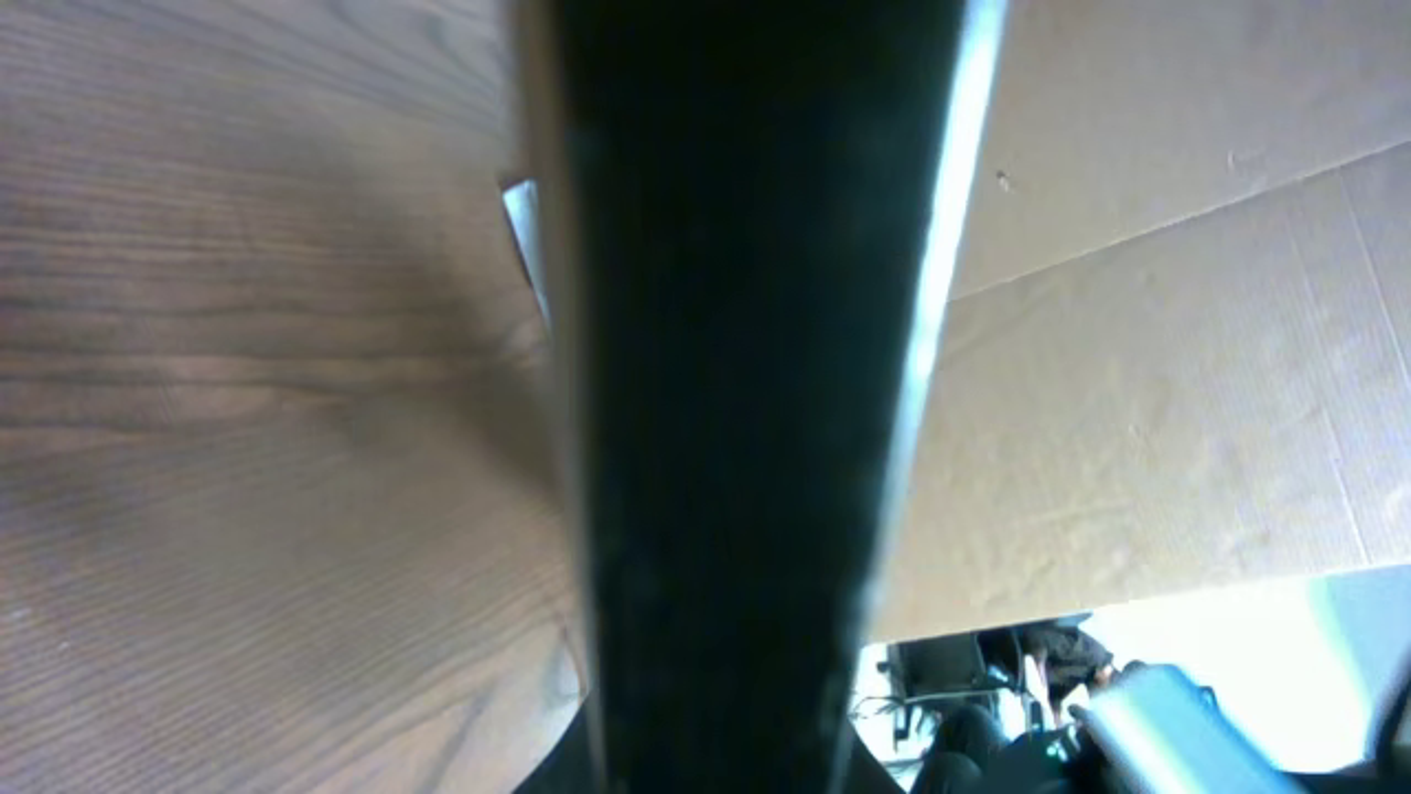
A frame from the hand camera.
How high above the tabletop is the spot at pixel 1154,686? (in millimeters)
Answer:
Its height is 330mm.
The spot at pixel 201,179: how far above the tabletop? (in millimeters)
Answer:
It's 0mm up.
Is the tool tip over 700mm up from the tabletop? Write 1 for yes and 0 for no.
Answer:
0
